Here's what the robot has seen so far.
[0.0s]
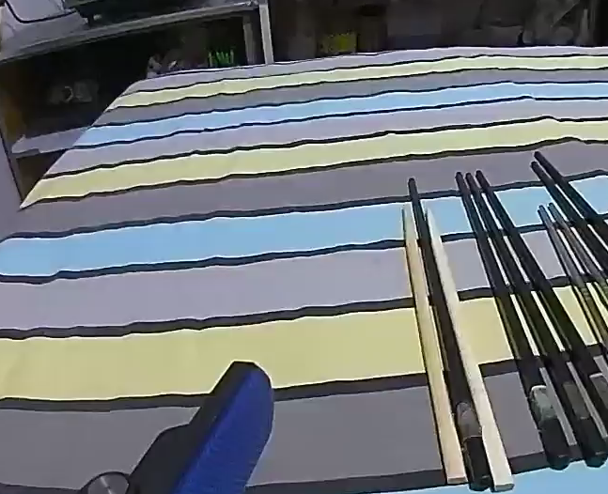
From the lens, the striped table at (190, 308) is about 0.305 m away.
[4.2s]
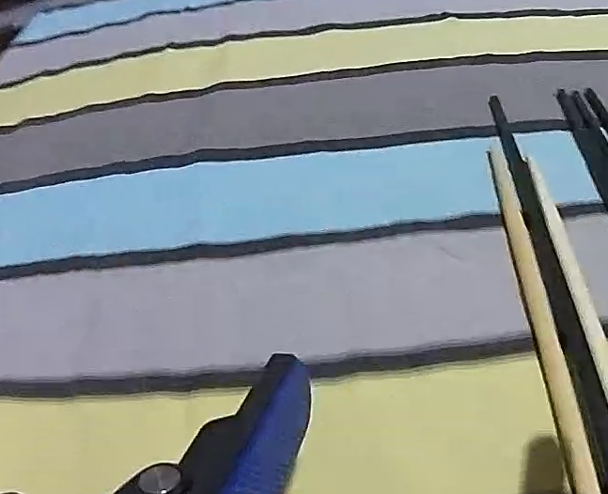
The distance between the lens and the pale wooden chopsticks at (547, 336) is 0.163 m.
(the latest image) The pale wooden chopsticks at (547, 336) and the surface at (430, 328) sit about 0.036 m from each other.
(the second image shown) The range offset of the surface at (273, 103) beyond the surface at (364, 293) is 0.077 m.
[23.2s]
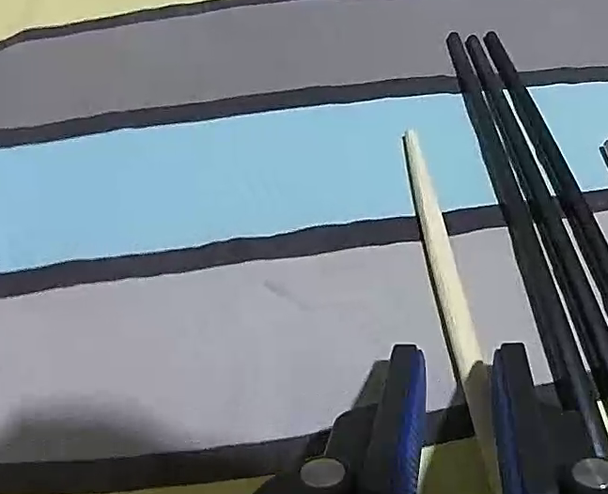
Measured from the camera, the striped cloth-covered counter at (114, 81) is 0.181 m away.
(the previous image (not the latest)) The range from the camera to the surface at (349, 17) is 0.312 m.
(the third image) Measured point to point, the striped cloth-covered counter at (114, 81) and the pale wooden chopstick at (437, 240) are 0.118 m apart.
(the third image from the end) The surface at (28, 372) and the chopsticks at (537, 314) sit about 0.261 m from each other.
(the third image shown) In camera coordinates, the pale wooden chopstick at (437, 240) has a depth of 0.145 m.
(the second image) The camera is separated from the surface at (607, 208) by 0.191 m.
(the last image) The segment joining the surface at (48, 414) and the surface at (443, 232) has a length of 0.111 m.
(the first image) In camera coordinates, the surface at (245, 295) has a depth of 0.308 m.
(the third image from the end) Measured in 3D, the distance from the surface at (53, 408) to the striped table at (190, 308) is 0.092 m.
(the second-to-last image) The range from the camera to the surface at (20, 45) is 0.365 m.
